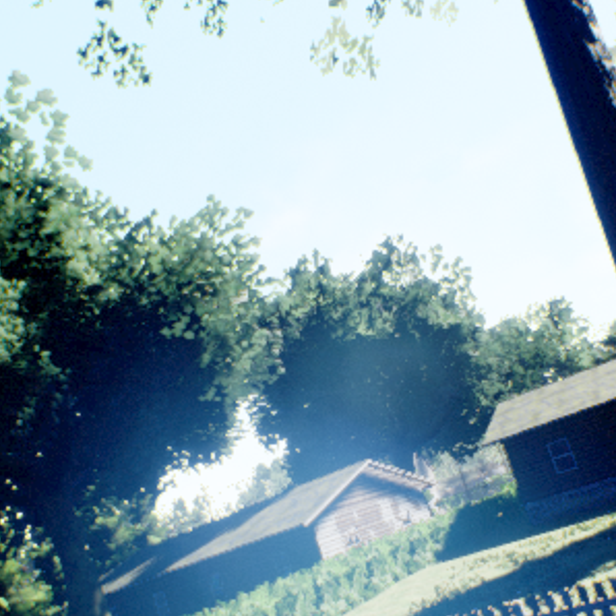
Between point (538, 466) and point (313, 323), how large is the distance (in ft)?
67.5

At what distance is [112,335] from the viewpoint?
1134 inches

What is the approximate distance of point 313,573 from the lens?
2095cm

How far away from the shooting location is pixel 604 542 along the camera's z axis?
1815 cm

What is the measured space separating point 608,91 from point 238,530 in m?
31.9

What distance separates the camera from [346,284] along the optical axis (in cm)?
4512

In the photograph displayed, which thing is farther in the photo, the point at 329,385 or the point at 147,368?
the point at 329,385

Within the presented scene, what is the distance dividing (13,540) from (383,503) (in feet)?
74.9

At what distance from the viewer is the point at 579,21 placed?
639 centimetres

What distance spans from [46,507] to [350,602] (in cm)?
1685

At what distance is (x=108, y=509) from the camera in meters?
39.1

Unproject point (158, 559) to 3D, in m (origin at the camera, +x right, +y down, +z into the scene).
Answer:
(-8.97, 15.29, 38.53)

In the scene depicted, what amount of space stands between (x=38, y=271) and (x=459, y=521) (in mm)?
23234

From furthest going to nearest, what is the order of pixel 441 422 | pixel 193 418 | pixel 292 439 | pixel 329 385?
pixel 292 439 → pixel 441 422 → pixel 329 385 → pixel 193 418

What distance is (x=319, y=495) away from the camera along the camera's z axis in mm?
31880

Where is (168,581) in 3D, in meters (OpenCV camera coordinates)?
(-7.83, 15.57, 35.81)

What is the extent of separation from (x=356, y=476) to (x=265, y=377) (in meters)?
9.00

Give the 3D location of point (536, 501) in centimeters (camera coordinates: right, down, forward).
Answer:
(1120, 957, 3050)

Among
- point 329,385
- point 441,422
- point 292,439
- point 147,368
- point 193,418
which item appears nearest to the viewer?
point 147,368

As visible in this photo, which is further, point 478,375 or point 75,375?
point 478,375

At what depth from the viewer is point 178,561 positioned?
3475 cm

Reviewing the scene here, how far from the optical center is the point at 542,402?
109 feet

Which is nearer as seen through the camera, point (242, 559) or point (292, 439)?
point (242, 559)
